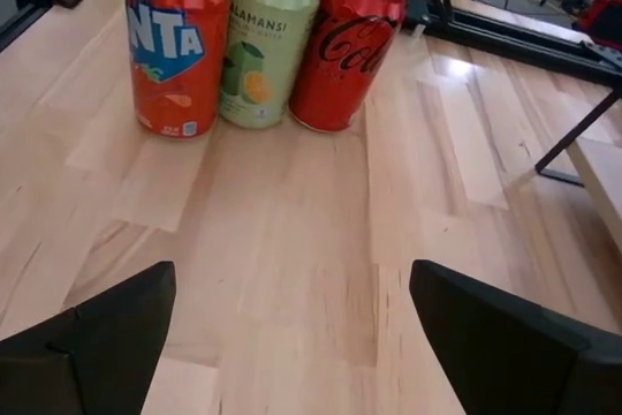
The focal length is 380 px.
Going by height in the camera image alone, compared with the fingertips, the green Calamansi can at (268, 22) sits higher.
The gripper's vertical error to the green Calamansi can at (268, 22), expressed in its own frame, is 8.6 cm up.
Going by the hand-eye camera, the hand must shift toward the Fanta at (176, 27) up.
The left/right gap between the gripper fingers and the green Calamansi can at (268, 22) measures 0.6 cm left.
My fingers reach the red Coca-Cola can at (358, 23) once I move 5.7 cm right, 8.7 cm up and 19.5 cm forward.
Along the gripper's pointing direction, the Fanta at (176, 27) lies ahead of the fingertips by 15.1 cm.
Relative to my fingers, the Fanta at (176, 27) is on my left.
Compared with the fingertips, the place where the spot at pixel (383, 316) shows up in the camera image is lower.
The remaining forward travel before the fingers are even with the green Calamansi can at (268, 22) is 18.1 cm.
